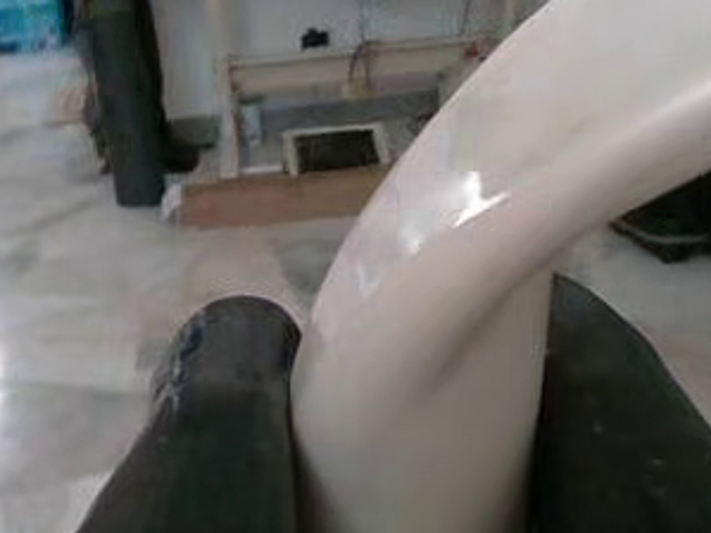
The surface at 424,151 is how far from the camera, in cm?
approx. 7.0 centimeters
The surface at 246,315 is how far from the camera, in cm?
approx. 9.1 centimeters
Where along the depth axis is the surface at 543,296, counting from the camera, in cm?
approx. 6.8 centimeters
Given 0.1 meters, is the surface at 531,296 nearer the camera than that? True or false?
true
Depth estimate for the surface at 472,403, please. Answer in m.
approx. 0.068 meters
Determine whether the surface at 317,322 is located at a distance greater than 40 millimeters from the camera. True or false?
true
